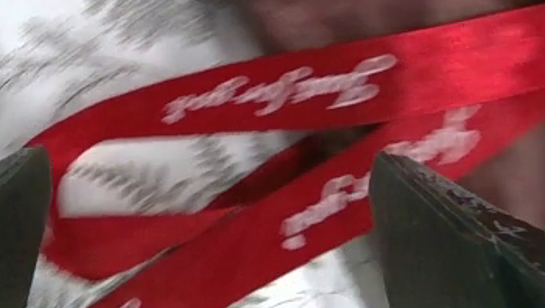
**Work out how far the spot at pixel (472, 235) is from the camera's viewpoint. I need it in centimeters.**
9.8 cm

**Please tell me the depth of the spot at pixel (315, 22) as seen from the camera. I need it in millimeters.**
204 mm

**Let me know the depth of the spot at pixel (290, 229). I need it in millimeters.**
219 mm

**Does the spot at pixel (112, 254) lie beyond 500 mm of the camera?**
no

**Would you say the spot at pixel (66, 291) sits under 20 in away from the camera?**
yes

